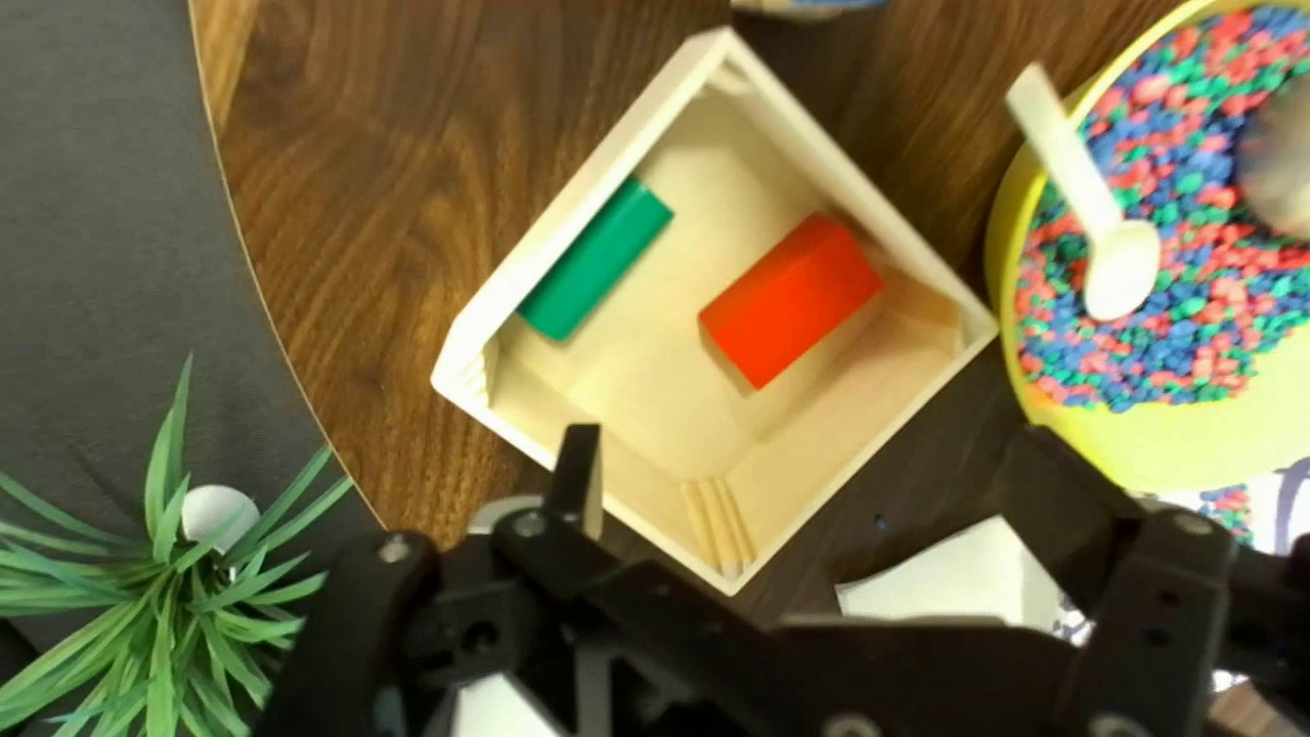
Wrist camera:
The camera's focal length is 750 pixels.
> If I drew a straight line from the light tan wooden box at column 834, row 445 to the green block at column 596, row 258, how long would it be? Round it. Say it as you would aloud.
Eleven centimetres
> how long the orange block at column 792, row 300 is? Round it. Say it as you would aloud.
Six centimetres
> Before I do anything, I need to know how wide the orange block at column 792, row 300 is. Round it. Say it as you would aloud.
Four centimetres
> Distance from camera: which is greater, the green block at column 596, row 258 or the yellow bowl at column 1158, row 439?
The yellow bowl
